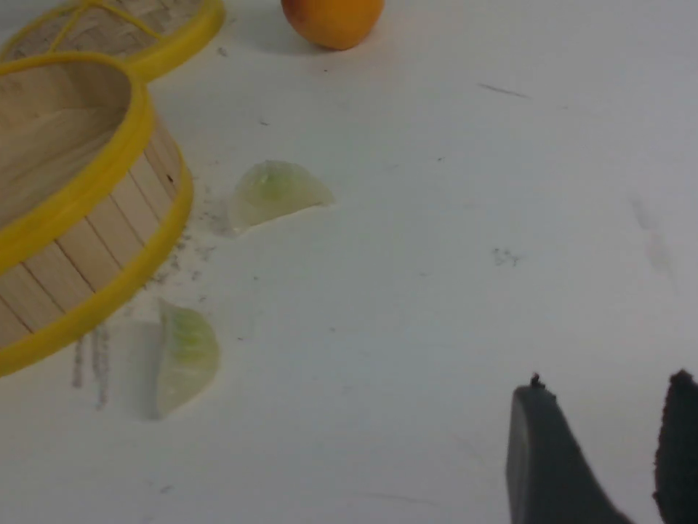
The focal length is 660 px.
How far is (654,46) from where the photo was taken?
423 mm

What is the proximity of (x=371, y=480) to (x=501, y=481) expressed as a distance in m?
0.048

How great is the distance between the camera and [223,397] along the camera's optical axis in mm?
298

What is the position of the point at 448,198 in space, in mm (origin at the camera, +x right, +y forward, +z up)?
(54, 359, 35)

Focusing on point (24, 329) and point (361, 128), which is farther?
point (361, 128)

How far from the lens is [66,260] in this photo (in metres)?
0.332

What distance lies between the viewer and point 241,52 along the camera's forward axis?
0.563m

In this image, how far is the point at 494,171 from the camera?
367 millimetres

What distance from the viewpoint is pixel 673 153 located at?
343 mm

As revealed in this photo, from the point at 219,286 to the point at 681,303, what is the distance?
221 millimetres

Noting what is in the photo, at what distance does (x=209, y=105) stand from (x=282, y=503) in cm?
34.0

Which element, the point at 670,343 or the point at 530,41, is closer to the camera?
the point at 670,343

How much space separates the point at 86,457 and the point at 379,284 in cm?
15.5

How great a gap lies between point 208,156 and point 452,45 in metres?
0.194

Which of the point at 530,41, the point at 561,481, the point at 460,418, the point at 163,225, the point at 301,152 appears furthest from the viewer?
the point at 530,41

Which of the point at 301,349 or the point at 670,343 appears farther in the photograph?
the point at 301,349

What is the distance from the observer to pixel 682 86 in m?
0.384

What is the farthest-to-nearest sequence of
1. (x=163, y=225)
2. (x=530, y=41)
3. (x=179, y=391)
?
1. (x=530, y=41)
2. (x=163, y=225)
3. (x=179, y=391)

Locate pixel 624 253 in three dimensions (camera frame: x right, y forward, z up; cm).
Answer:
(12.5, 30.1, 0.4)

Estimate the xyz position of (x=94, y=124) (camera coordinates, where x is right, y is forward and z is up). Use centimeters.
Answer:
(-17.5, 45.8, 9.4)

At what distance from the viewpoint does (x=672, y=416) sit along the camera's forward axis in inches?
4.04

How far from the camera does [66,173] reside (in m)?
0.421

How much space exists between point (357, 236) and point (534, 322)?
0.365 feet
